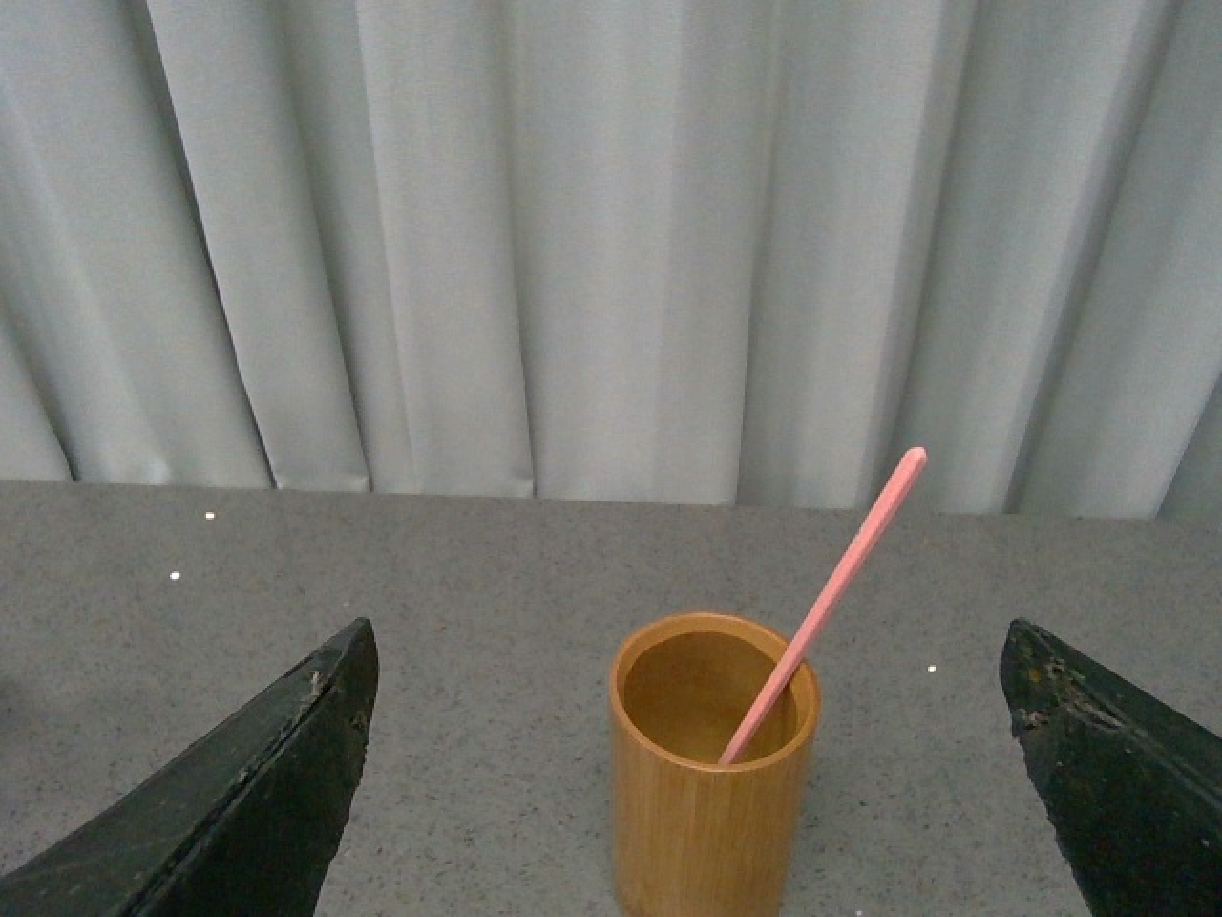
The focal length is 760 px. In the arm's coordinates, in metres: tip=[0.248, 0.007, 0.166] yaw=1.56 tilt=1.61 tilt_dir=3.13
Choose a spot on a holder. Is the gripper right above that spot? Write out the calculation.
Holder: pixel (711, 774)
Going straight down, the gripper lands: below the picture
Offset right in the picture ≈ 0.022 m
Offset up in the picture ≈ 0.108 m
Picture right, in the arm's axes = (cos(yaw), sin(yaw)) = (cos(1.56), sin(1.56)) = (0.011, 1.000)
Picture up, in the arm's axes = (-sin(yaw), cos(yaw)) = (-1.000, 0.011)
Move = offset right × picture right + offset up × picture up = 0.022 × (0.011, 1.000) + 0.108 × (-1.000, 0.011) = (-0.108, 0.023) m
Goal = tip + move = (0.248, 0.007) + (-0.108, 0.023) = (0.140, 0.030) m
Distance to move = √((-0.108)² + 0.023²) = 0.110 m
Lined up (within 0.02 m)? 0.110 ≥ 0.02, so no
